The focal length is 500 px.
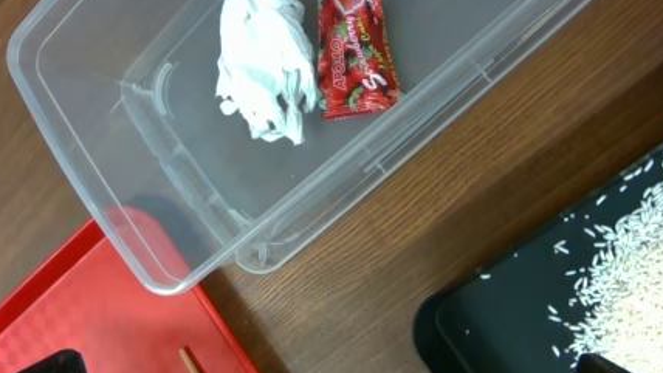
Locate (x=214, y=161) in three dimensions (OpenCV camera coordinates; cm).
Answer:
(-8.4, -1.8, 36.1)

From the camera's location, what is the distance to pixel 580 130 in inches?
11.55

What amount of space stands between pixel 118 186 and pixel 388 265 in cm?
17.1

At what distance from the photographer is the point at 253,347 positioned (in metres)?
0.352

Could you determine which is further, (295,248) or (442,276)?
(295,248)

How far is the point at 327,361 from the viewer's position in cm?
33.6

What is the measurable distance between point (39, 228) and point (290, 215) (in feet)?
0.881

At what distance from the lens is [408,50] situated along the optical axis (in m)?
0.322

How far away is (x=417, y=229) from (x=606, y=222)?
10.8 centimetres

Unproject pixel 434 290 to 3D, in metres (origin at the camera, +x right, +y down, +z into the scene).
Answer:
(0.065, 0.066, 0.317)

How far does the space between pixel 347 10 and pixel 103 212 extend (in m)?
0.187

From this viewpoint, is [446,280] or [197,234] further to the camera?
[197,234]

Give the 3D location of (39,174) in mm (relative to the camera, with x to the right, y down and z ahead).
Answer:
(-242, -10, 412)

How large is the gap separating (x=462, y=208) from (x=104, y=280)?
0.273 metres

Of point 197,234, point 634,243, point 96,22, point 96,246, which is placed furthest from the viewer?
point 96,246

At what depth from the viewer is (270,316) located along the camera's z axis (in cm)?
34.9

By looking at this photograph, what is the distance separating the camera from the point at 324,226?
33.7 cm

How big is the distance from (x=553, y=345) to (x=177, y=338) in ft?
0.837

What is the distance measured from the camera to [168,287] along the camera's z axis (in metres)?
0.251

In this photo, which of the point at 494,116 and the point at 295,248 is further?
the point at 295,248

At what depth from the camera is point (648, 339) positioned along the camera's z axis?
27.7 centimetres

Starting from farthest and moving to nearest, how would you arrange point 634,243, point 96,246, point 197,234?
point 96,246 > point 197,234 > point 634,243

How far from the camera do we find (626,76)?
11.28 inches
